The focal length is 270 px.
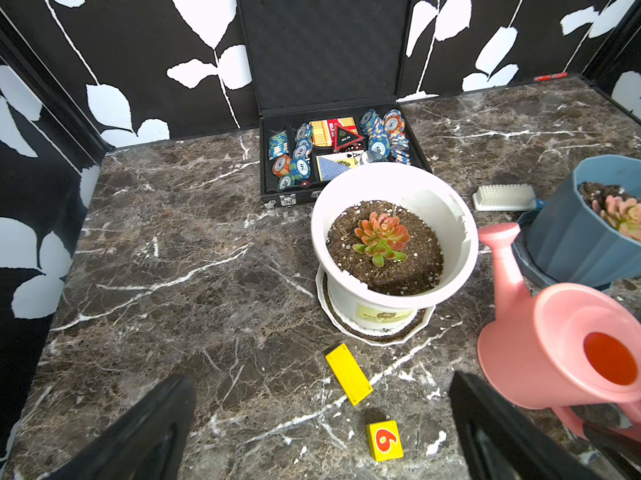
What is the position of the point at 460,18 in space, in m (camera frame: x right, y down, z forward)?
(0.277, -0.411, 0.521)

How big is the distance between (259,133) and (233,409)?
46.2 cm

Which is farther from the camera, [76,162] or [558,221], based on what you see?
[76,162]

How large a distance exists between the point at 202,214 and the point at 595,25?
0.93 m

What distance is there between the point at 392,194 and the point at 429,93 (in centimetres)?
44.3

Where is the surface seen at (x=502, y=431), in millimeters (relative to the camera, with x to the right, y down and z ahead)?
(47, 47, 71)

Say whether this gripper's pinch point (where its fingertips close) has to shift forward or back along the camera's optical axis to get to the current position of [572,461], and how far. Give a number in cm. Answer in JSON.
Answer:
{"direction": "back", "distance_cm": 3.8}

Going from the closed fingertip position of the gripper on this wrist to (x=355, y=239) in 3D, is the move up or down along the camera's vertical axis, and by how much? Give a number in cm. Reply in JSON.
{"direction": "up", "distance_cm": 4.9}

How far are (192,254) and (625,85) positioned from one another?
1.00m

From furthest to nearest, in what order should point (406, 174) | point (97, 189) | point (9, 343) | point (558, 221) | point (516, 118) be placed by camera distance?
point (516, 118)
point (97, 189)
point (9, 343)
point (558, 221)
point (406, 174)

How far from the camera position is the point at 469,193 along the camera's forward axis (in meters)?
0.47

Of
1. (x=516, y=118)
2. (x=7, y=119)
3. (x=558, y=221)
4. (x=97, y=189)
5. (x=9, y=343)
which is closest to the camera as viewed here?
(x=558, y=221)

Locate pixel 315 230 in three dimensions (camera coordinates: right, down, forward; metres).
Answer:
(-0.005, -0.010, 0.270)

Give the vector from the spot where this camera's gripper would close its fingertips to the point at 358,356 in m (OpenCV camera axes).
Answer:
(0.048, 0.090, 0.249)

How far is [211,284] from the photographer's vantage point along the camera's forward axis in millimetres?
399

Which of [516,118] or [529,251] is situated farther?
[516,118]

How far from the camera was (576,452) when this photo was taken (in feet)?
0.96

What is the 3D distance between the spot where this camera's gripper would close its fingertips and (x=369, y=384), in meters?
0.25

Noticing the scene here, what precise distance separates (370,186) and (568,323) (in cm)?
22.3

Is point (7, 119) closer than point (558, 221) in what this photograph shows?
No

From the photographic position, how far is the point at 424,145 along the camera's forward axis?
0.53 m

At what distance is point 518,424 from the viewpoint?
6.9 cm

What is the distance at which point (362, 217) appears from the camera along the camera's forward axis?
1.078 ft

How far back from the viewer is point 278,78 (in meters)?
0.50

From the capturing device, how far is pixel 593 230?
0.29 m

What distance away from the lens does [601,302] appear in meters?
0.24

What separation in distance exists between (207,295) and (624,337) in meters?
0.45
